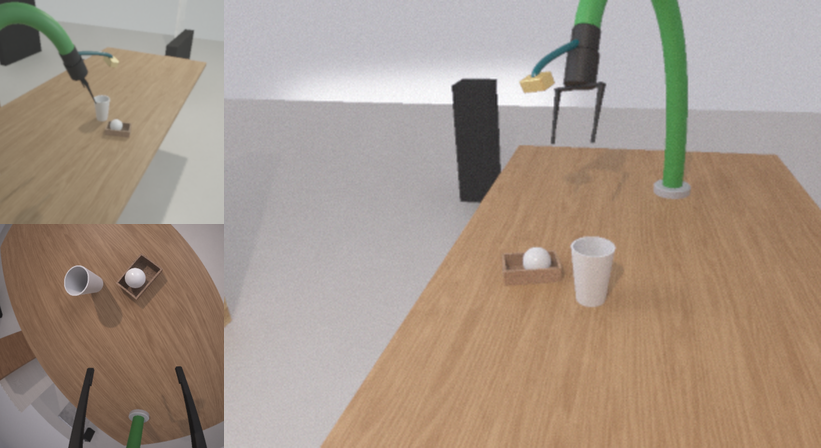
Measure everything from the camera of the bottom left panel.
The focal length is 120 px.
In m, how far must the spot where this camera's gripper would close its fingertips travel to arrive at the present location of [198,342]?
0.273

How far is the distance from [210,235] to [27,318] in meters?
1.559

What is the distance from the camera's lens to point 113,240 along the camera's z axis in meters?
0.271

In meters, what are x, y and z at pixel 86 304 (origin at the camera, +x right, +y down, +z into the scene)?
(-0.081, -0.097, 0.359)

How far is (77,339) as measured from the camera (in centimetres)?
40.9

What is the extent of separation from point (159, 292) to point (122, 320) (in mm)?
132

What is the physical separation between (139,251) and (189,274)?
15.0 centimetres

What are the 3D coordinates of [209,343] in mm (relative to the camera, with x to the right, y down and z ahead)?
(287, 24, 266)

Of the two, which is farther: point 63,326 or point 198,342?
point 63,326

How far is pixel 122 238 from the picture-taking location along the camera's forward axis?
0.263 m

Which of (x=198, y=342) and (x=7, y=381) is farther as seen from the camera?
(x=7, y=381)

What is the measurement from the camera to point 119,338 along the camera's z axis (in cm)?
35.6

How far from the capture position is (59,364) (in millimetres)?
488

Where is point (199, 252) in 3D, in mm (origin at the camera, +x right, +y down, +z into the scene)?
(735, -744, 652)

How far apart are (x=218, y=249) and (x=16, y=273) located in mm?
1569

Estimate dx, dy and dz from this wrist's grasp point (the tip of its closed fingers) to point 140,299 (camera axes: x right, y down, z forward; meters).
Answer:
(0.051, -0.135, 0.179)

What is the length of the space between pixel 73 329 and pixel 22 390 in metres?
1.654

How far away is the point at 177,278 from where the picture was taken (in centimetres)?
25.2

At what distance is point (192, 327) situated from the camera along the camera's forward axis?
0.896 ft

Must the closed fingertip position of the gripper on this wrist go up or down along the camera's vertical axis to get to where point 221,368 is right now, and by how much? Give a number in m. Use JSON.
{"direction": "down", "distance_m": 0.076}

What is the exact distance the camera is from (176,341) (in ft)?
0.986

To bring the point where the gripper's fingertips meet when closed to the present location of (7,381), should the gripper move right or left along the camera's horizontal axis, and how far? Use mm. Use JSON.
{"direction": "left", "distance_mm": 1508}

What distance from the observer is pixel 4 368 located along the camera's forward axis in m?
0.943

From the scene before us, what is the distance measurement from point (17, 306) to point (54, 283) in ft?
1.101
